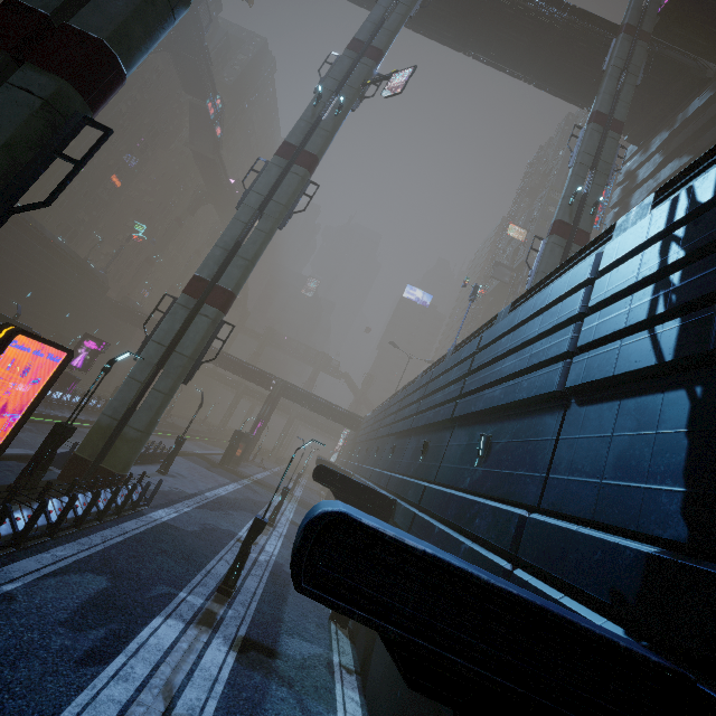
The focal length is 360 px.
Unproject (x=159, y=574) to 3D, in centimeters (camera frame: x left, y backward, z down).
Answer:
(613, -1105, 668)

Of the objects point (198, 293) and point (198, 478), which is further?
point (198, 478)

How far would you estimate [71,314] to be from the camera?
148ft

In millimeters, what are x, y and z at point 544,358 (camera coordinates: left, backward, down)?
(-4289, -8242, 13)

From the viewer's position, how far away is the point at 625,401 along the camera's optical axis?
5.58 m

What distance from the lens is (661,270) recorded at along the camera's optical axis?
5859mm

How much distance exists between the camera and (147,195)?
6619 centimetres

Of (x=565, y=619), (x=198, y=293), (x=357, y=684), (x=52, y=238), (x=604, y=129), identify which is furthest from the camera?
(x=52, y=238)

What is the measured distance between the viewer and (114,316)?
167 ft

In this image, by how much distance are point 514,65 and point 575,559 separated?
39574mm

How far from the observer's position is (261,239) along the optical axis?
17.8 m

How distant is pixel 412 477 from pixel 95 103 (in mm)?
15351

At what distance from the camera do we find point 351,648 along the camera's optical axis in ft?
39.9

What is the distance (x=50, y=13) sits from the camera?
664 cm

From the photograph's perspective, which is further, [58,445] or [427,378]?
[427,378]

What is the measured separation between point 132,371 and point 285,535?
13470mm

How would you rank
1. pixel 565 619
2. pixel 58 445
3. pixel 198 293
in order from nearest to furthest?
pixel 565 619 → pixel 58 445 → pixel 198 293

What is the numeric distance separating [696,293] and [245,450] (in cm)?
4317

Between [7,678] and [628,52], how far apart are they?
1570 inches

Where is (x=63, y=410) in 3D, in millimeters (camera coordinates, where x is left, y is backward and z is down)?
(24472, -29719, 4319)

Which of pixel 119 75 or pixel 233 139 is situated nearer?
pixel 119 75

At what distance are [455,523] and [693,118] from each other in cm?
3946

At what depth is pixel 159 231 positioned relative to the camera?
7031cm
